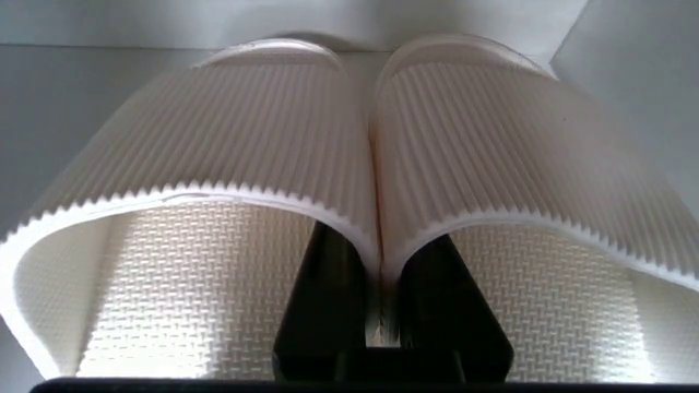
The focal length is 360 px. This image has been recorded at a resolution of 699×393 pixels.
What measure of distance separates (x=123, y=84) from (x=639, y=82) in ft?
0.887

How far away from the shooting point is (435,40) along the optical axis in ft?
0.597

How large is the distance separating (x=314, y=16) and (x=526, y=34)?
137 millimetres

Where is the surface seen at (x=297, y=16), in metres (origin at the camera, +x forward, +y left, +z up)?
(0.219, 0.031, 0.109)

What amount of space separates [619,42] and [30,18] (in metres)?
0.330

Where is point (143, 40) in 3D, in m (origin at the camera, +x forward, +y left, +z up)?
(0.229, 0.131, 0.098)

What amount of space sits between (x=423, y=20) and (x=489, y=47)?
63 millimetres

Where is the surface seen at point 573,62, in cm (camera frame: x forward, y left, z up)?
(20.9, -13.3, 7.7)

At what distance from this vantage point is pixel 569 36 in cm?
21.5

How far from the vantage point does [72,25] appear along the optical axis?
219 millimetres

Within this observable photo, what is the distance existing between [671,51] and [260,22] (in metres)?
0.207

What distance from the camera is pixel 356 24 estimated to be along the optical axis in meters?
0.224

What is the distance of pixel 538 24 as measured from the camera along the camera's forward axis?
8.89 inches

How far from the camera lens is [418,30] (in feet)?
0.747

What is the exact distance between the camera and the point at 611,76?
0.180 meters

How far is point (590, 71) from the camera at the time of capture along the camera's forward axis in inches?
7.68

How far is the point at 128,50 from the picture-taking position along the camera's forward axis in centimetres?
22.7
